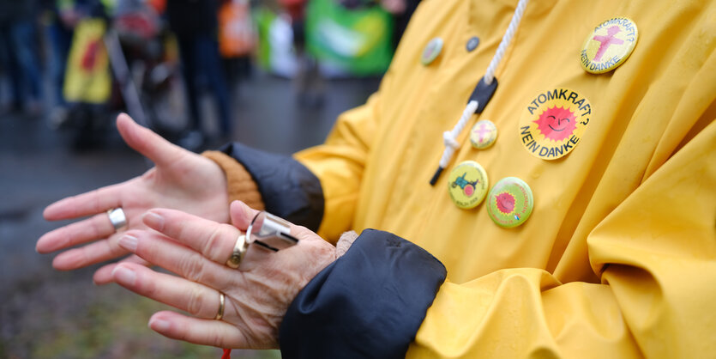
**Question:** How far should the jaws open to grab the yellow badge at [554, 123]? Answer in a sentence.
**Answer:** From the image, the width of the yellow badge at [554, 123] is estimated at 5.4 centimetres.

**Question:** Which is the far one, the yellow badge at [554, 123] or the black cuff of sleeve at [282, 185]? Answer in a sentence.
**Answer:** Comparing the yellow badge at [554, 123] with the black cuff of sleeve at [282, 185], the object at greater depth is the black cuff of sleeve.

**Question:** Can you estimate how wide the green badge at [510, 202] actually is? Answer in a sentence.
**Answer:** A grasp on the green badge at [510, 202] requires a jaw opening of about 3.5 centimetres.

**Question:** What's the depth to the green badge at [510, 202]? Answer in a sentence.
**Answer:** The distance between the lens and the green badge at [510, 202] is 40.3 centimetres.

